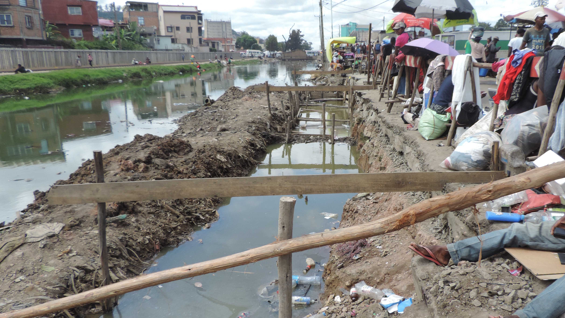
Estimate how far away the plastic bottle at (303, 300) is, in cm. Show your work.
Endpoints: (291, 300), (315, 301)
Real size ≈ 31.3 cm
Size in the image = √((315 - 291)² + (301 - 300)²) = 24 px
Focal length ≈ 370 px
Distance from the camera = focal length × real size / size in the image = 370 × 31.3 / 24 = 482.5 cm
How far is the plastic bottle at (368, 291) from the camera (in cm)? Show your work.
Endpoints: (354, 284), (381, 298)
Real size ≈ 33.0 cm
Size in the image = √((381 - 354)² + (298 - 284)²) = 30 px
Distance from the camera = focal length × real size / size in the image = 370 × 33.0 / 30 = 407.0 cm
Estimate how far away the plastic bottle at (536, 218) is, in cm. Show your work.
Endpoints: (523, 221), (551, 216)
Real size ≈ 24.2 cm
Size in the image = √((551 - 523)² + (221 - 216)²) = 28 px
Distance from the camera = focal length × real size / size in the image = 370 × 24.2 / 28 = 319.8 cm
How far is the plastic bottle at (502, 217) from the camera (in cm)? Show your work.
Endpoints: (485, 215), (523, 218)
Real size ≈ 35.2 cm
Size in the image = √((523 - 485)² + (218 - 215)²) = 38 px
Distance from the camera = focal length × real size / size in the image = 370 × 35.2 / 38 = 342.7 cm
